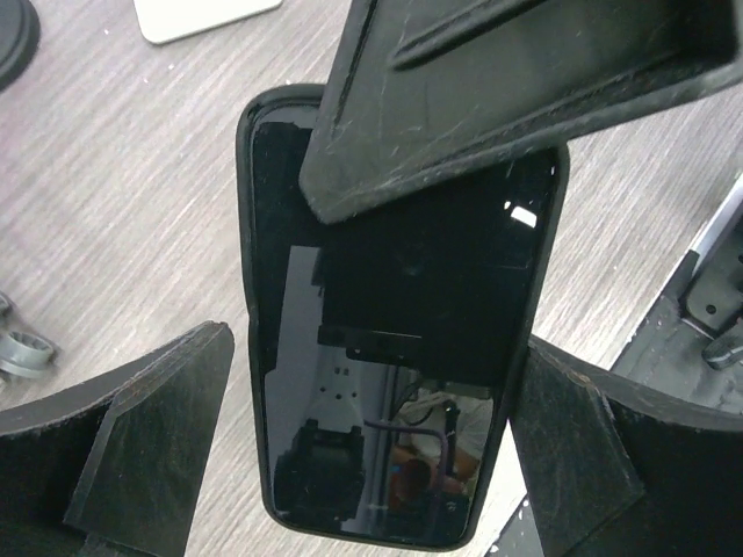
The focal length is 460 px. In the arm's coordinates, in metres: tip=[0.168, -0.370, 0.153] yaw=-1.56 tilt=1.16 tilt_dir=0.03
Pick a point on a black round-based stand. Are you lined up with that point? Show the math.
Black round-based stand: pixel (24, 51)
Spot straight below the gripper: (362, 336)
Error right in the image: about -0.257 m
Error up in the image: about 0.235 m
Image right, in the arm's axes = (cos(yaw), sin(yaw)) = (cos(-1.56), sin(-1.56)) = (0.011, -1.000)
Image up, in the arm's axes = (-sin(yaw), cos(yaw)) = (1.000, 0.011)
Move = error right * image right + error up * image up = -0.257 * (0.011, -1.000) + 0.235 * (1.000, 0.011) = (0.232, 0.260) m
New position = tip + move = (0.168, -0.370) + (0.232, 0.260) = (0.400, -0.110) m
Length of the move = sqrt(0.232^2 + 0.260^2) = 0.348 m
Lined up (within 0.02 m)? 0.348 >= 0.02, so no
